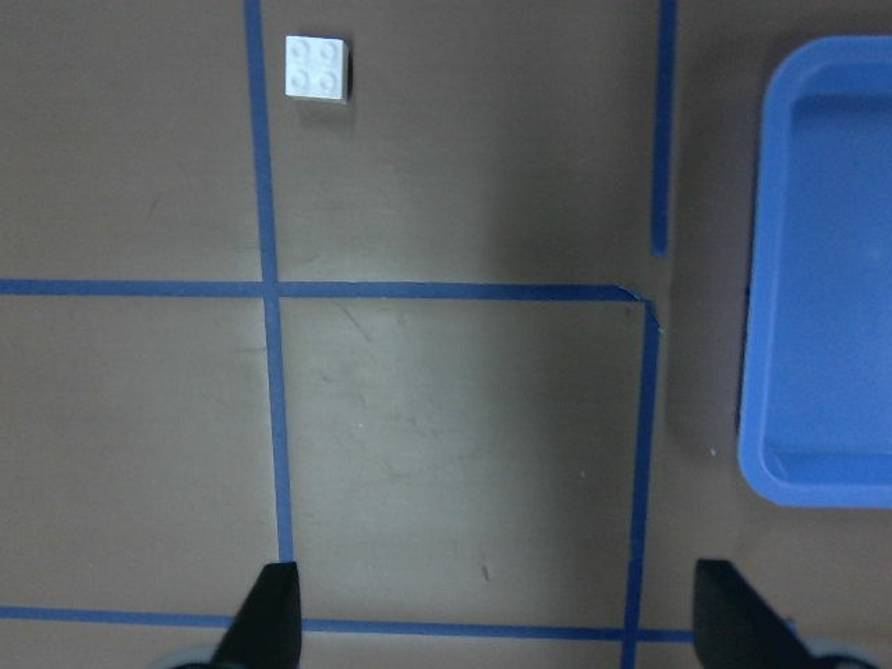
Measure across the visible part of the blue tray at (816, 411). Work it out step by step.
True span ≈ 26.7 cm
Edges: (815, 42), (815, 505)
Span in the image = 505 - 42 = 463 px
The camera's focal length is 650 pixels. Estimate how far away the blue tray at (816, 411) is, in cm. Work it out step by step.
Distance = focal length · true span / span in the image = 650 · 26.7 / 463 = 37.5 cm
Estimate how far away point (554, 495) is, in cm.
43.8
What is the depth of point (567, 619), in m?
0.458
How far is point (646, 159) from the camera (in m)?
0.388
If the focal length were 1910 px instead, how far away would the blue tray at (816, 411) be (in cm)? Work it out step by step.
Distance = focal length · true span / span in the image = 1910 · 26.7 / 463 = 110.1 cm
